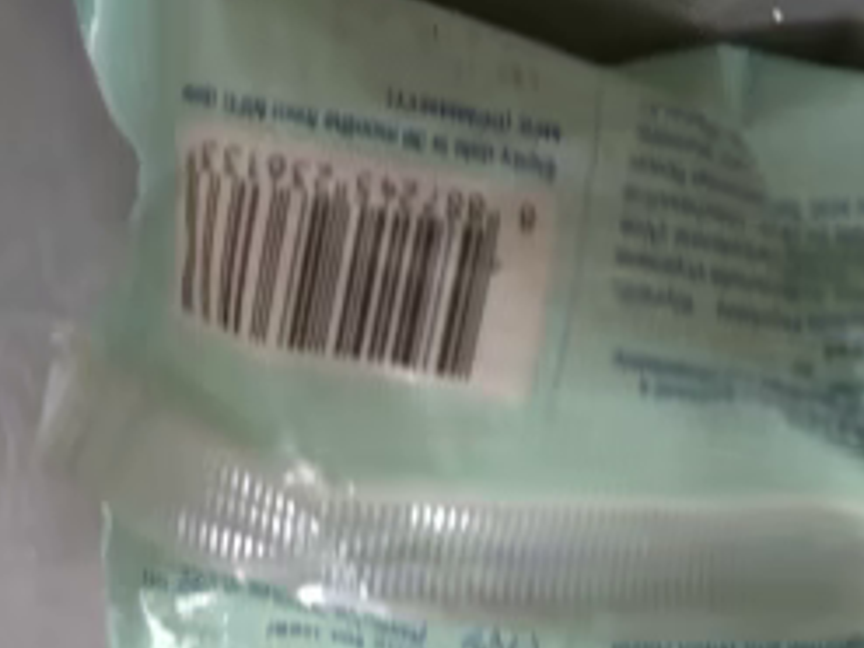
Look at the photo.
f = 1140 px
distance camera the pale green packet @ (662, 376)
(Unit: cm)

Somewhere near 8.8 cm.

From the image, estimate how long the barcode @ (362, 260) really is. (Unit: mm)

That's around 27 mm.

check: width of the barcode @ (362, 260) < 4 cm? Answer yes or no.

Yes

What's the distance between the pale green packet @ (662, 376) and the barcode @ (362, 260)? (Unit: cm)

Approximately 2.5 cm.

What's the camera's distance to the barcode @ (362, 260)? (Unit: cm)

8.4 cm from the camera.

